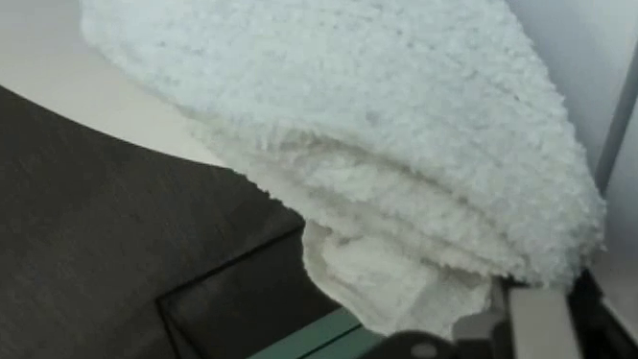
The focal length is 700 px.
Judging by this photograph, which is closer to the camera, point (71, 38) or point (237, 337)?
point (71, 38)

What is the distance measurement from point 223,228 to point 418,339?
1569 mm

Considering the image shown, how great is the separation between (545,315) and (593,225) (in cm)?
2.6

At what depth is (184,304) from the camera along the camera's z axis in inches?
69.38

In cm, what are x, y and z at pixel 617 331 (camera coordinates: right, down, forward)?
(5.5, 2.8, 12.4)

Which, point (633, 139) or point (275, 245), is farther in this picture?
point (275, 245)

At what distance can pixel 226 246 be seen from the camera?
67.22 inches

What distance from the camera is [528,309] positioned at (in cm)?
13.1

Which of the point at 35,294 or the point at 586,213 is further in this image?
the point at 35,294

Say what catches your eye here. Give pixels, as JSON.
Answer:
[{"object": "plain white towel", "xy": [319, 36]}]

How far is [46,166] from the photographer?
1394 mm

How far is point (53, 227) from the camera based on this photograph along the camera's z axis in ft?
4.88

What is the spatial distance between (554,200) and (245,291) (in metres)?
1.72

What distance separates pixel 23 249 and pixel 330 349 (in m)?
0.65

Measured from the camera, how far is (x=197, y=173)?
5.051ft

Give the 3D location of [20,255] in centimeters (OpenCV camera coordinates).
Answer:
(-58.8, 15.4, 149.5)

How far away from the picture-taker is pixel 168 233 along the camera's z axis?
1.61m

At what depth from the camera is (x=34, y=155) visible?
136.9cm
